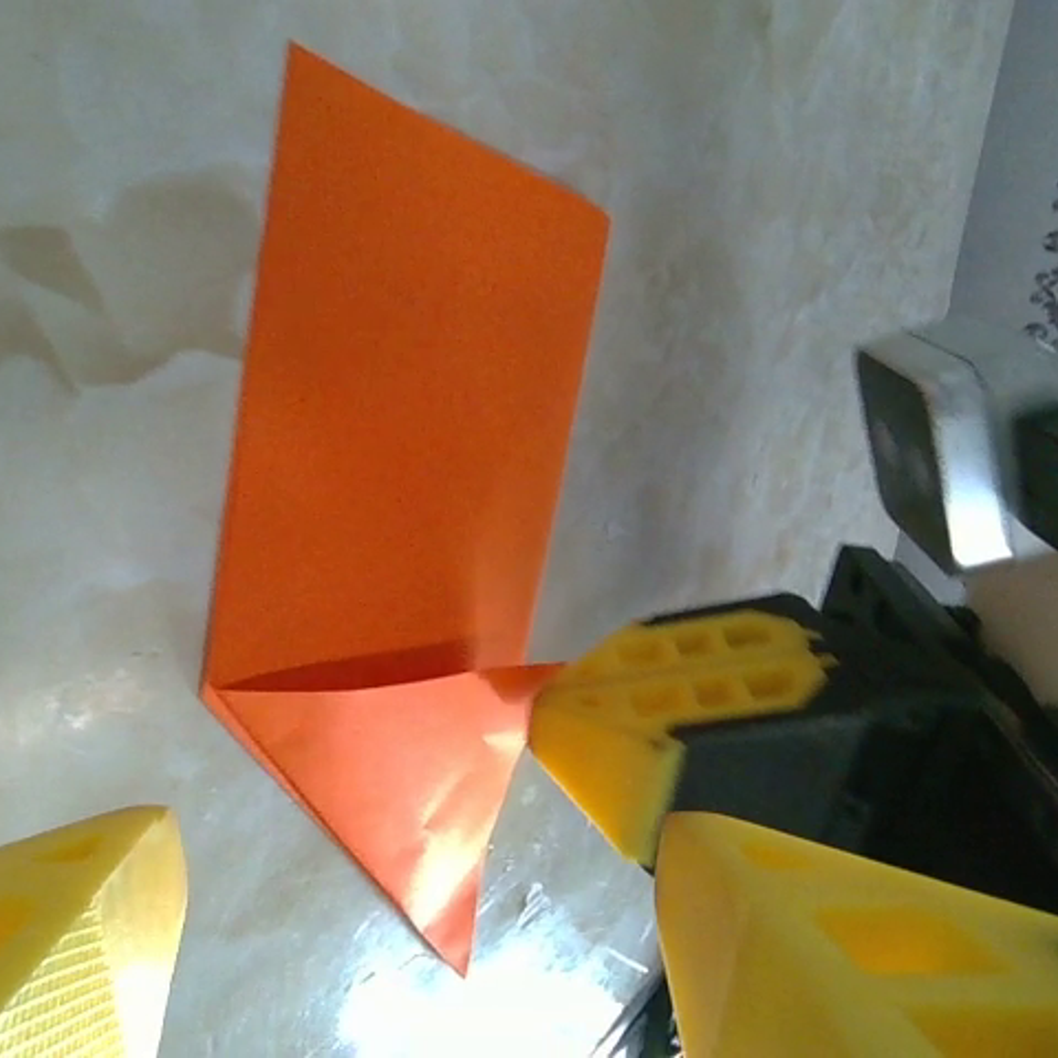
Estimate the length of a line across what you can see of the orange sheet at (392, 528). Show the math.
Actual span ≈ 14.2 cm
Endpoints: (346, 849), (449, 131)
Span in the image = sqrt((449 - 346)^2 + (849 - 131)^2) = 725 px
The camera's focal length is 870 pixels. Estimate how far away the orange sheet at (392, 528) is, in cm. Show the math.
Distance from the camera = focal length * actual span / span in the image = 870 * 14.2 / 725 = 17.0 cm
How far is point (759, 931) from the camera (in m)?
0.068
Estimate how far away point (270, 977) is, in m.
0.171
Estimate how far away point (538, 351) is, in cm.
19.5
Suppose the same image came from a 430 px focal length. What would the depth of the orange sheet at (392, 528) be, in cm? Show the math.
Distance from the camera = focal length * actual span / span in the image = 430 * 14.2 / 725 = 8.4 cm
